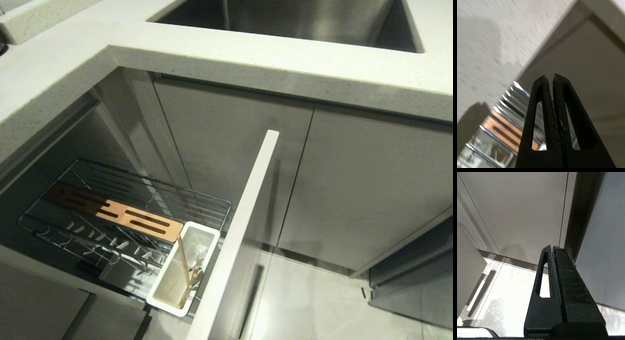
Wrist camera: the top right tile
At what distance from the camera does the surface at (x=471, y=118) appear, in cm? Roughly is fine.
22 cm.
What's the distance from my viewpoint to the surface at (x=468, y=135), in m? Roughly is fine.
0.21 m.
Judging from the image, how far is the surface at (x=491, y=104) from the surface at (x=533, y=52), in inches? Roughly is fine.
4 in.
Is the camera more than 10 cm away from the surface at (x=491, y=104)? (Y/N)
Y.
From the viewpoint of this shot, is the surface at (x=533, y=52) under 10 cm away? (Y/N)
N.
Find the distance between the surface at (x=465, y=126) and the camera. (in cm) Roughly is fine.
21 cm.
